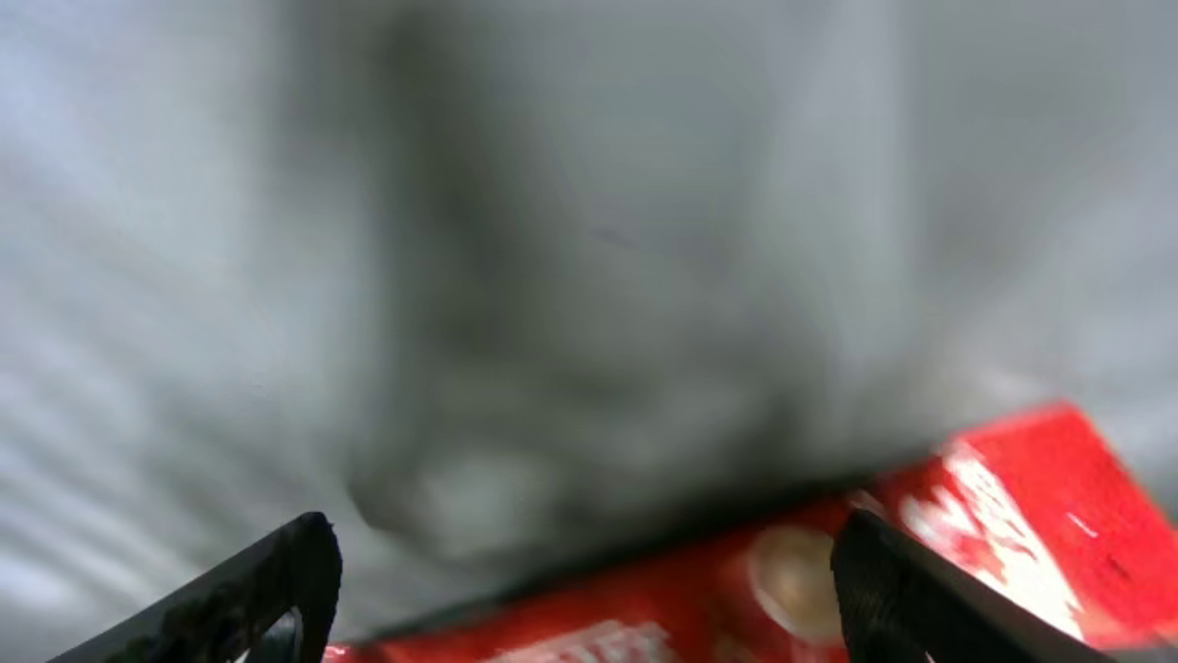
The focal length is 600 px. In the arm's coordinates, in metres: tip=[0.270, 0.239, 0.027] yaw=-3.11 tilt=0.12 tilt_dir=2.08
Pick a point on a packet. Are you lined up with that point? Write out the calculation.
Packet: pixel (1024, 503)
Spot straight below the gripper: (582, 507)
Gap right in the picture ≈ 0.064 m
Gap up in the picture ≈ 0.013 m
Picture right, in the arm's axes = (cos(yaw), sin(yaw)) = (cos(-3.11), sin(-3.11)) = (-1.000, -0.032)
Picture up, in the arm's axes = (-sin(yaw), cos(yaw)) = (0.032, -1.000)
Move = gap right × picture right + gap up × picture up = 0.064 × (-1.000, -0.032) + 0.013 × (0.032, -1.000) = (-0.064, -0.015) m
Goal = tip + move = (0.270, 0.239) + (-0.064, -0.015) = (0.206, 0.224) m
Distance to move = √((-0.064)² + (-0.015)²) = 0.066 m
Lined up (within 0.02 m)? 0.066 ≥ 0.02, so no
